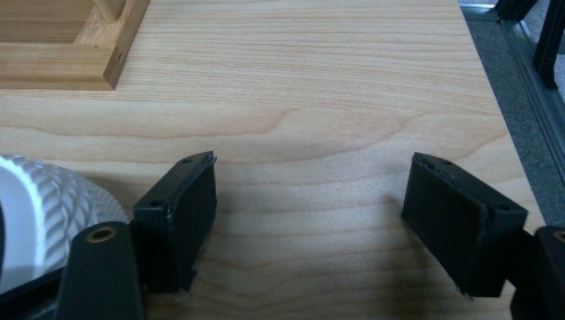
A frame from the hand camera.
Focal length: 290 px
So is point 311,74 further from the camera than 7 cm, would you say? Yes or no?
yes
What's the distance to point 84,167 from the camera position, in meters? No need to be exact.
Around 0.11 m.
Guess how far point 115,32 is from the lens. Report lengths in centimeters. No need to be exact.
That's 14 cm.
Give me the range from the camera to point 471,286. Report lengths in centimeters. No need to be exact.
About 7 cm from the camera.
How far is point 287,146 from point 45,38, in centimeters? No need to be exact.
I get 13 cm.
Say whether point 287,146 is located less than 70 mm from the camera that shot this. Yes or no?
no
